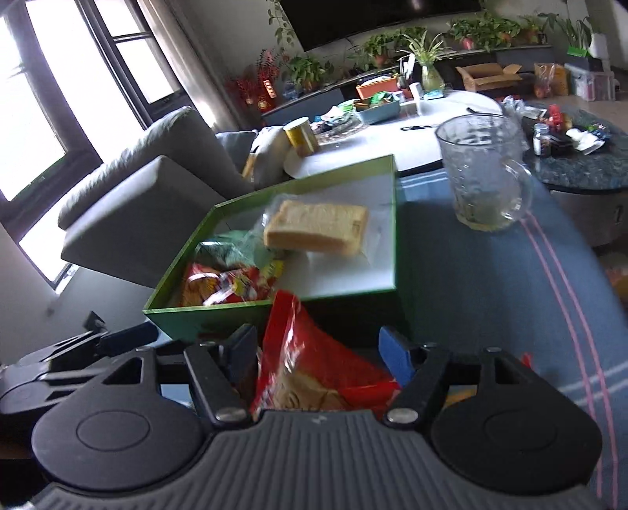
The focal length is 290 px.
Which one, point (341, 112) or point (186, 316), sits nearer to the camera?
point (186, 316)

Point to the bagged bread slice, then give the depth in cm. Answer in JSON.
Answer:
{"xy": [318, 230], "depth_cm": 30.3}

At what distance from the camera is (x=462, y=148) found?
20.7 cm

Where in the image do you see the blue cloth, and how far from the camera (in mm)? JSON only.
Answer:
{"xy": [491, 298], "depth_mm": 206}

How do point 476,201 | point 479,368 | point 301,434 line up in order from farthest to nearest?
point 476,201 > point 479,368 > point 301,434

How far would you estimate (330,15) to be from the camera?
5.508 feet

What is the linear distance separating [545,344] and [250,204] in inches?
14.96

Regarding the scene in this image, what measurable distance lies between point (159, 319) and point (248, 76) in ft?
7.839

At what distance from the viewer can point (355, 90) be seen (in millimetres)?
1969

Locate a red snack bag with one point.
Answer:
[310,361]

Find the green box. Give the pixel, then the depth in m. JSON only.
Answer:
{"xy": [220, 314], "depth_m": 0.236}

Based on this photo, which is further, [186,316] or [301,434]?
[186,316]

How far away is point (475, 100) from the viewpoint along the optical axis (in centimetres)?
76.5

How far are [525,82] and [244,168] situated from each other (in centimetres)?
216.2

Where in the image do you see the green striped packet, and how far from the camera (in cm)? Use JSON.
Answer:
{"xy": [232, 251], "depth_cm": 32.6}

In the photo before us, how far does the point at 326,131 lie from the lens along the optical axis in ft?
3.061

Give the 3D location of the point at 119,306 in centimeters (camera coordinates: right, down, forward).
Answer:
(-88.3, 20.3, 107.8)

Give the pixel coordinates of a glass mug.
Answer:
[485, 173]

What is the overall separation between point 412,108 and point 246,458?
107.3cm

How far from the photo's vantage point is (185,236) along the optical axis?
65.1 centimetres

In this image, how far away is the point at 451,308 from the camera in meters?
0.218

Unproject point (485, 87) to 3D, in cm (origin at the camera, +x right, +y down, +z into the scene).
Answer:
(111.9, -115.4, 144.0)

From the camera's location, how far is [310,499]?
1.38 inches
